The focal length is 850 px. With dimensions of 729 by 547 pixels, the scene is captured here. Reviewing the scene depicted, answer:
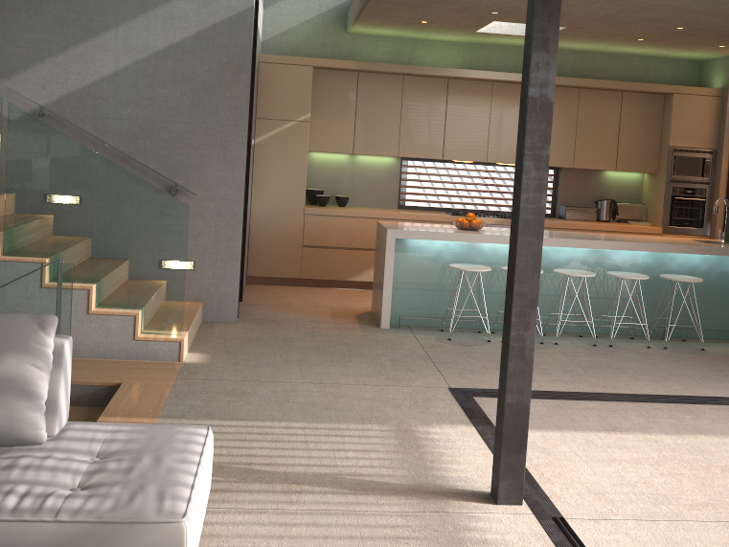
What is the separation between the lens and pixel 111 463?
3141 mm

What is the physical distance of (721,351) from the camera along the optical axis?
764 cm

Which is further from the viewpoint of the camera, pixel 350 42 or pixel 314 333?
pixel 350 42

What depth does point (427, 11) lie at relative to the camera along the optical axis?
26.1ft

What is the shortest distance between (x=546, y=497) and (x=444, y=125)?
20.5 feet

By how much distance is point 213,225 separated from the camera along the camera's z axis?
7387mm

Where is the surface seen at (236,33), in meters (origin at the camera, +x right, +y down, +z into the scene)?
(-1.11, -2.07, 7.15)

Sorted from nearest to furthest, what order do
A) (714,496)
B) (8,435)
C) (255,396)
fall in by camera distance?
(8,435) < (714,496) < (255,396)

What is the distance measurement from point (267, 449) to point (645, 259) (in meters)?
4.81

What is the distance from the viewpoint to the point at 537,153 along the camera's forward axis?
3770mm

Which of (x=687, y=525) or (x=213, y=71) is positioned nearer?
(x=687, y=525)

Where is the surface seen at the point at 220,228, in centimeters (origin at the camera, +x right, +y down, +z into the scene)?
(-126, -40, 740)

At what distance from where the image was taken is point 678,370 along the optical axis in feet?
22.4

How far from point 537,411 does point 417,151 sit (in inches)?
189

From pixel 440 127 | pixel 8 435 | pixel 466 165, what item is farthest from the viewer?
pixel 466 165

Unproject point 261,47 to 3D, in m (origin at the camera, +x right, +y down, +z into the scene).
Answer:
(-1.22, -2.65, 9.76)

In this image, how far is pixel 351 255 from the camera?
31.5 feet

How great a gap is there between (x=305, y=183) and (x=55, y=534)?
699 centimetres

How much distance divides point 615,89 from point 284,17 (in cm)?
397

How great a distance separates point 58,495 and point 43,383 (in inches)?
24.1

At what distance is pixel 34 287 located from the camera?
394 centimetres

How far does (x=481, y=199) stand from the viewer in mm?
10446

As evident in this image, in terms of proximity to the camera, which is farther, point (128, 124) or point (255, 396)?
point (128, 124)
